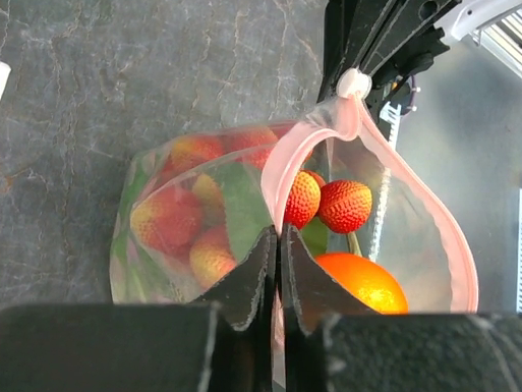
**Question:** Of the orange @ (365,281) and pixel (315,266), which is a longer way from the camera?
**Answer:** The orange @ (365,281)

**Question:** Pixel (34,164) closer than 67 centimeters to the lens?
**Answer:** Yes

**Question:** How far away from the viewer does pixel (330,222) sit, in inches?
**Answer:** 10.2 inches

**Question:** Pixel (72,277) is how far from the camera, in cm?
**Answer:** 38.9 centimeters

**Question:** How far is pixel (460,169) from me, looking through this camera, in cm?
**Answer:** 69.5 centimeters

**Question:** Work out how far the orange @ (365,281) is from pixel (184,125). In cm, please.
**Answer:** 32.1 centimeters

